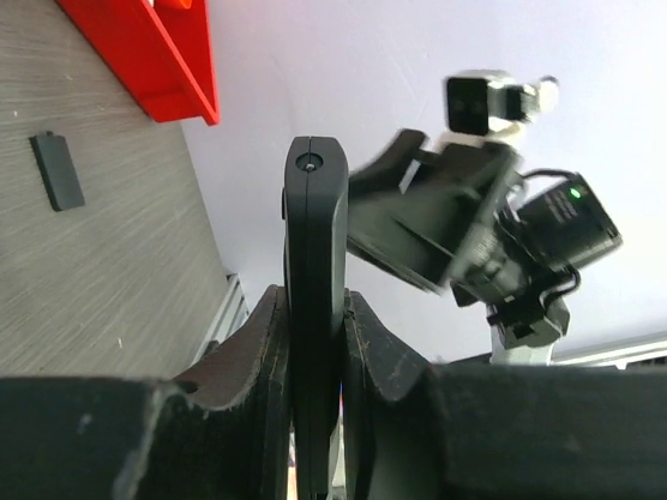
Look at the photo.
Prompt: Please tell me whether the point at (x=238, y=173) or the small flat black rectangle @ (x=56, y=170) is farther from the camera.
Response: the point at (x=238, y=173)

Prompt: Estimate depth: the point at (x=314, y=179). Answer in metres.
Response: approximately 0.097 metres

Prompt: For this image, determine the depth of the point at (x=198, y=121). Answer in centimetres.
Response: approximately 73.1 centimetres

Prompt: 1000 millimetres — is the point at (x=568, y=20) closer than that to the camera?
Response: yes

